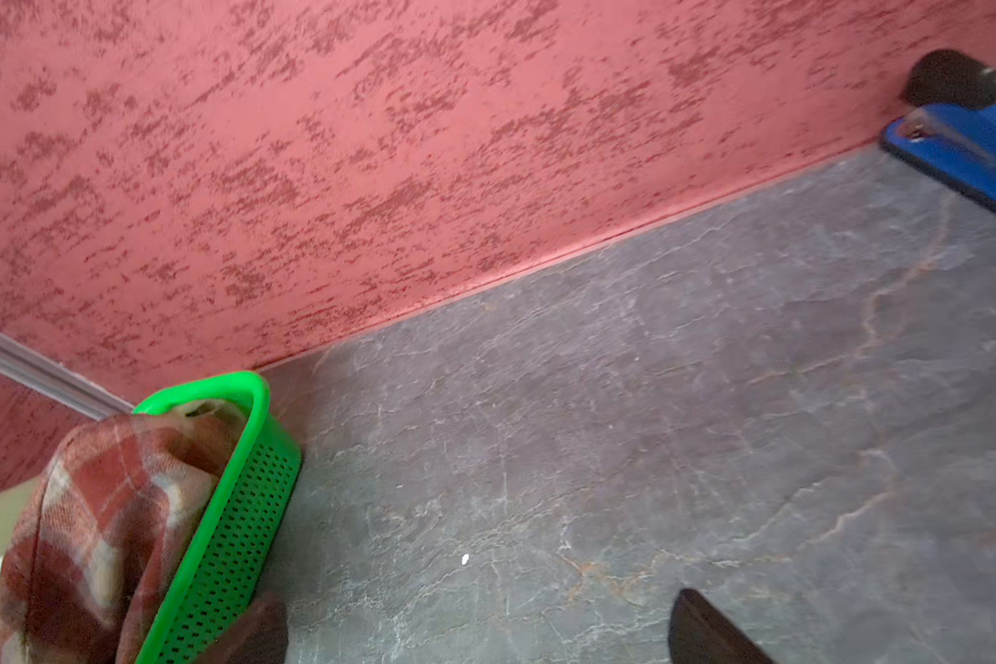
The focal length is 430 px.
**Question:** Advance the TCP 15 cm along its approach direction: would it remain short of the basket @ x=238, y=529? Write 1 for yes and 0 for no.
**Answer:** 1

**Question:** What side-to-side motion aligns the claw with the basket @ x=238, y=529, in centimeters?
**Answer:** left 20.6 cm

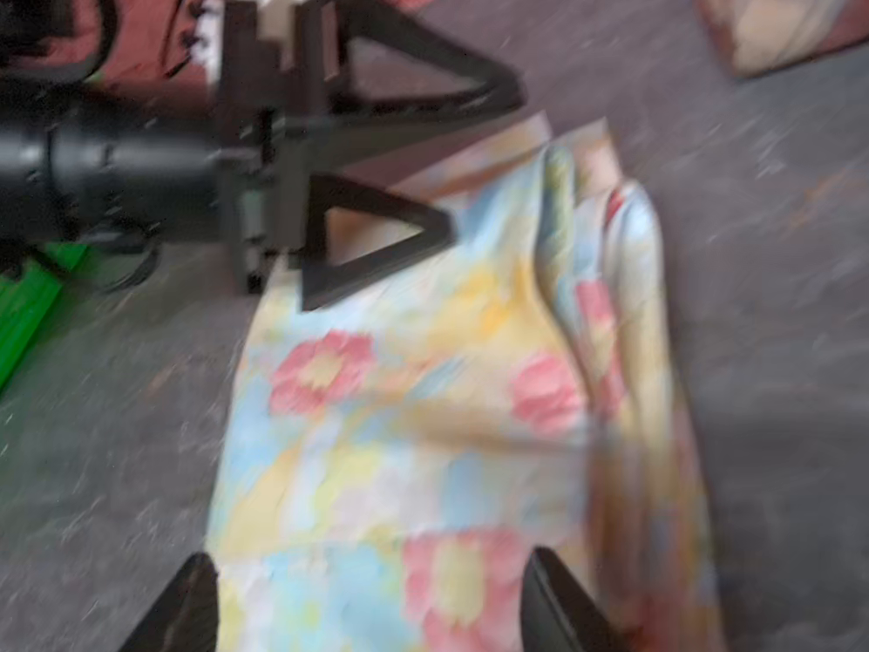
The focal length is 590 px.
**Question:** Advance the TCP 4 cm along its approach direction: would it remain short of the cloth @ x=421, y=467? Write 1 for yes and 0 for no.
**Answer:** 1

**Question:** What side-to-side motion aligns the claw with the cloth @ x=421, y=467, in centimeters?
**Answer:** right 2.3 cm

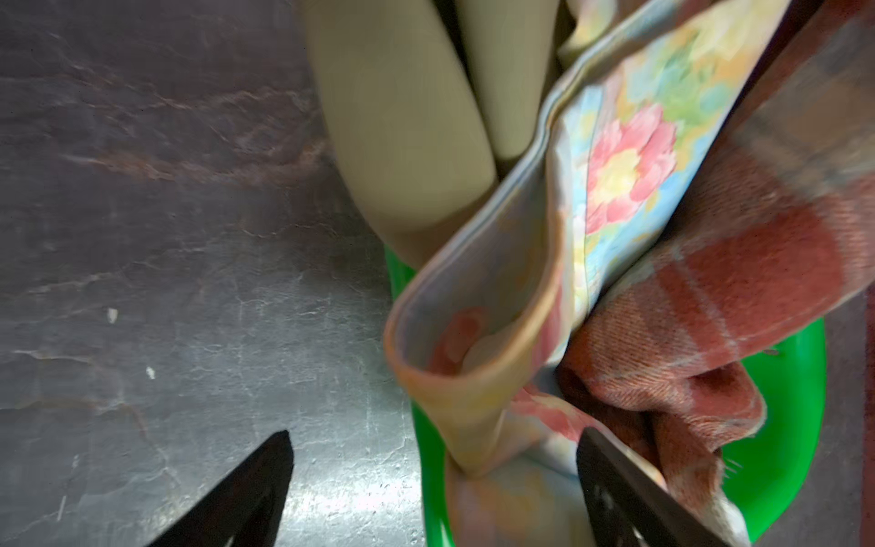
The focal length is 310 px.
**Question:** Advance the TCP 13 cm along its approach direction: would it remain short of the floral skirt @ x=615, y=174? Write 1 for yes and 0 for no.
**Answer:** 0

**Question:** What side-to-side motion aligns the claw with the floral skirt @ x=615, y=174, in centimeters?
**Answer:** right 6.8 cm

